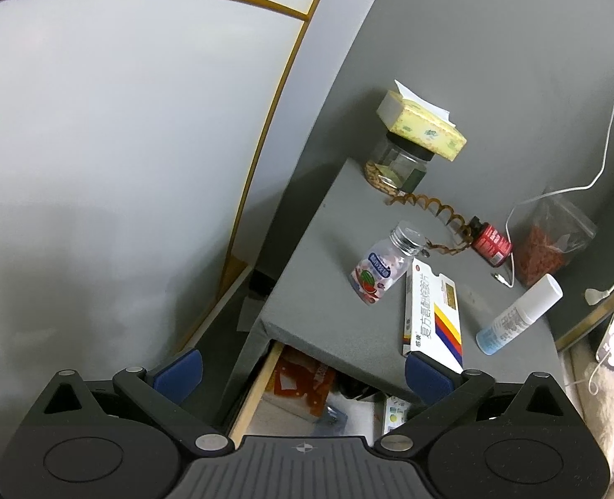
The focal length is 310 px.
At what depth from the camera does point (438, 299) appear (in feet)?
1.066

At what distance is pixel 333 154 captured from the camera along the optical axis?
58.3 centimetres

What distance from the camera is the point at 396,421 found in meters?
0.332

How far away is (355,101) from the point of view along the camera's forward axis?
1.683 ft

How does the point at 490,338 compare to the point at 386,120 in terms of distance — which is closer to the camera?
the point at 490,338

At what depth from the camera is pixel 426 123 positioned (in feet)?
1.308

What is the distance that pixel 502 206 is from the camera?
1.767 ft

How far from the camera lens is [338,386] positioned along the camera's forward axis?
343 mm

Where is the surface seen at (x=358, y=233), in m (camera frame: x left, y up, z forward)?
(-0.064, 0.021, 0.378)

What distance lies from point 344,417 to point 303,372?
0.248 ft

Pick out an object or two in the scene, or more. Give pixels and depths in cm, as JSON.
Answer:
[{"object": "grey worktop", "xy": [356, 316], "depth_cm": 27.6}]

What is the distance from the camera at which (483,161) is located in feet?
1.669

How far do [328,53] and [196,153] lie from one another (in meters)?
0.297

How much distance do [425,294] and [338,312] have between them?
0.115 m

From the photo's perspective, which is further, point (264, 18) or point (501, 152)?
point (501, 152)

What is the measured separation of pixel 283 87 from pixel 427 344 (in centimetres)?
35.7

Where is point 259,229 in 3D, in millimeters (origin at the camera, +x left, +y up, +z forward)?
(101, 43, 645)
